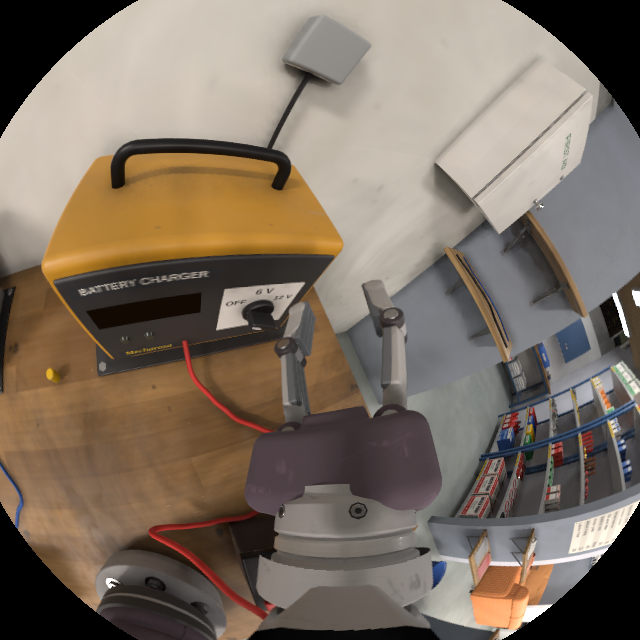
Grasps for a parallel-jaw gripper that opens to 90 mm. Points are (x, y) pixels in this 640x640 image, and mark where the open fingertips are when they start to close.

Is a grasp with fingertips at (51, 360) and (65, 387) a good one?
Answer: Yes

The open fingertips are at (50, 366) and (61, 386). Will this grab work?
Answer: Yes

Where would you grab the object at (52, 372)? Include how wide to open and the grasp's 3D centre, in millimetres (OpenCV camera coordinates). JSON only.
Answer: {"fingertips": [[52, 389], [59, 364]], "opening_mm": 37, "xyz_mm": [-356, 77, 134]}

